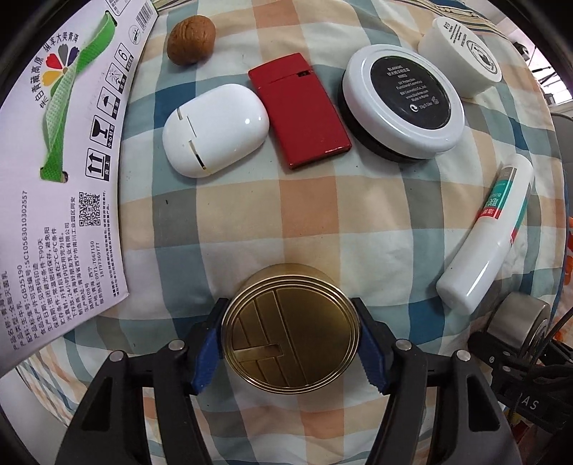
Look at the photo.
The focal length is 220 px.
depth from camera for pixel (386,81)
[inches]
3.0 inches
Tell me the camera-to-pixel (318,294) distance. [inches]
3.4 inches
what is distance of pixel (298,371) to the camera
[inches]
3.5 inches
